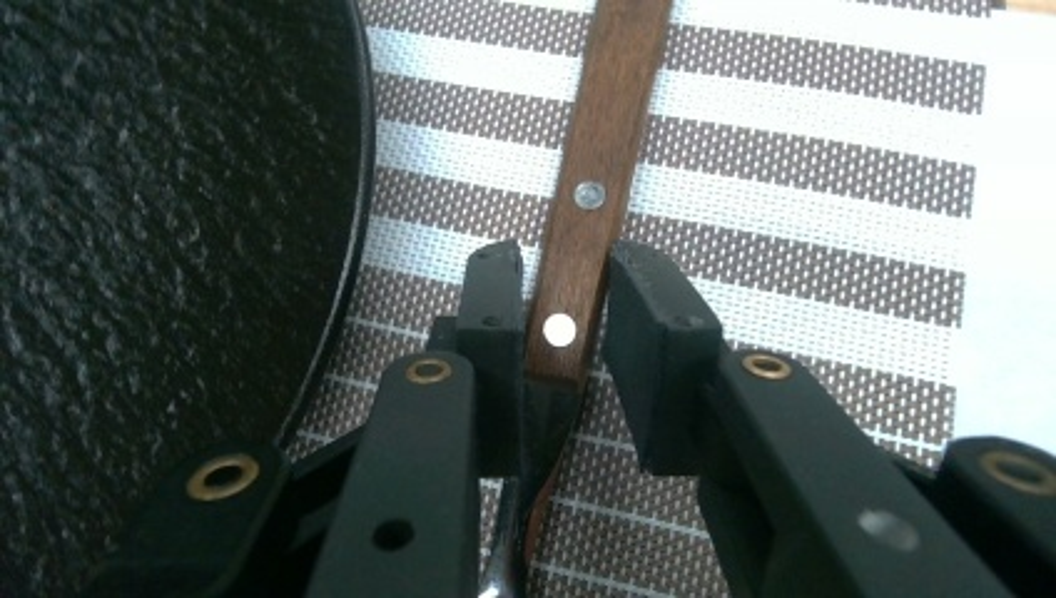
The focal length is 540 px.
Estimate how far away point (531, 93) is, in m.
0.122
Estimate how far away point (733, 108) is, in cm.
11.7
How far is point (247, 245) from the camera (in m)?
0.106
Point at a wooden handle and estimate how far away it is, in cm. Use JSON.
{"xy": [626, 43], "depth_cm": 10.5}
